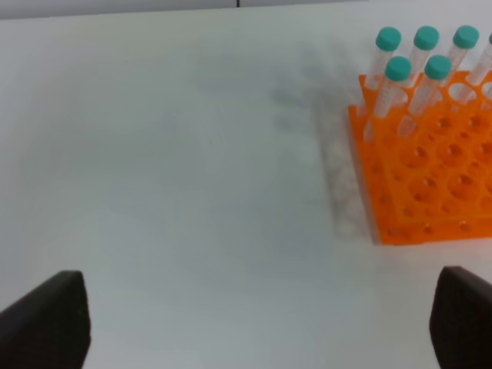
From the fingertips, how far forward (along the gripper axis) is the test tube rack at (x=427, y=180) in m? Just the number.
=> 0.288
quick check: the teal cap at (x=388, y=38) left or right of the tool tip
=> right
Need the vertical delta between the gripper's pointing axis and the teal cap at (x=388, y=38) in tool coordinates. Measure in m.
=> up by 0.032
